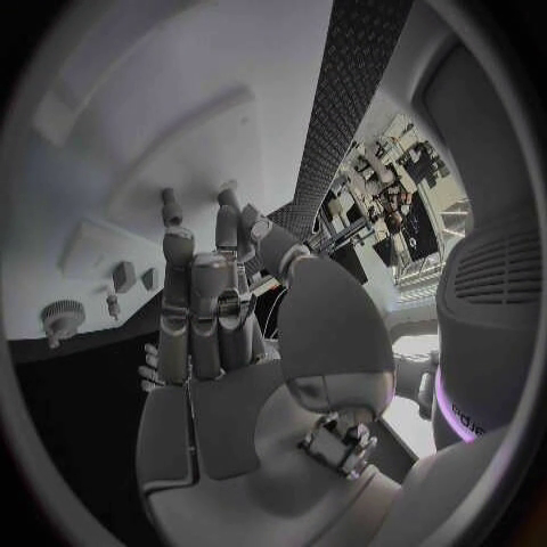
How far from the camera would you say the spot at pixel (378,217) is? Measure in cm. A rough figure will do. Roughly 224 cm.
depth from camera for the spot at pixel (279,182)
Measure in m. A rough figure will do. I'd say 0.17 m.
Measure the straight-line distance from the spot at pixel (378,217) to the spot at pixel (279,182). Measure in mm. The distance is about 2919 mm.
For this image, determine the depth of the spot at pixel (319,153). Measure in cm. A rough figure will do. It's 16 cm away.
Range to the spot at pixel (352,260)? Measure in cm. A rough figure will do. 115 cm.
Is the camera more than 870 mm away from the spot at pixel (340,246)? Yes.
